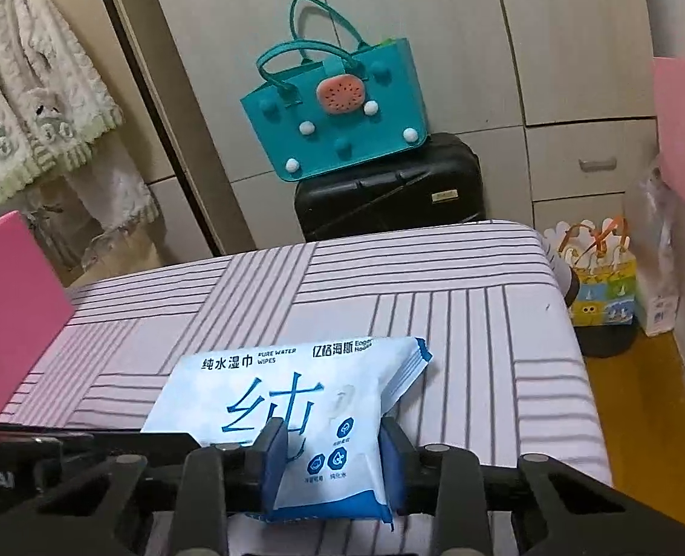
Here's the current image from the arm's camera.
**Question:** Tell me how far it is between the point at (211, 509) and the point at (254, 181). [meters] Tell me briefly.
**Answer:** The segment joining the point at (211, 509) and the point at (254, 181) has a length of 1.034m.

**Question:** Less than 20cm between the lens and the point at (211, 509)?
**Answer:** yes

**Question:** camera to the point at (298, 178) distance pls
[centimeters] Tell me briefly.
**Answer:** The range from the camera to the point at (298, 178) is 85.5cm.

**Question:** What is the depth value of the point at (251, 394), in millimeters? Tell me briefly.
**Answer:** The point at (251, 394) appears at a camera distance of 170mm.

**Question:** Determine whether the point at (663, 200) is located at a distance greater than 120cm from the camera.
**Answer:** no

